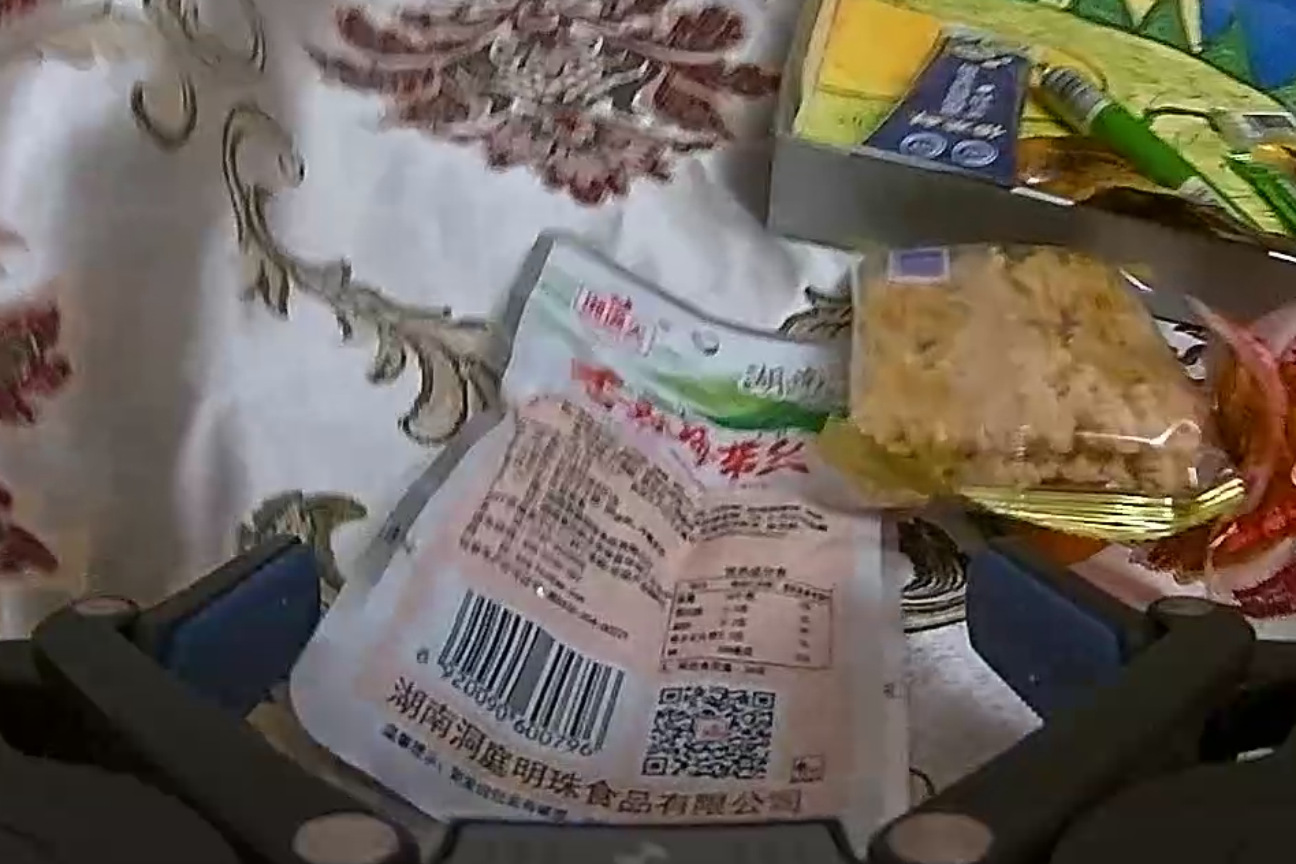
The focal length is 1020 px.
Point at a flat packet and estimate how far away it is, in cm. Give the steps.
Pixel: (621, 568)
Edges: (411, 492), (904, 695)
Size in the image = sqrt((904 - 411)**2 + (695 - 492)**2) = 533 px
Physical size ~ 9.1 cm
Distance = focal length * physical size / size in the image = 1020 * 9.1 / 533 = 17.4 cm
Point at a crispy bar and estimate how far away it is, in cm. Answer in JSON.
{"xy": [1013, 383], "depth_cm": 19.8}
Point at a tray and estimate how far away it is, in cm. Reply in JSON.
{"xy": [1157, 239], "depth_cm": 25.3}
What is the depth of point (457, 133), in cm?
30.3
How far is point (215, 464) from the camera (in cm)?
17.3
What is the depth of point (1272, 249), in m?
0.24
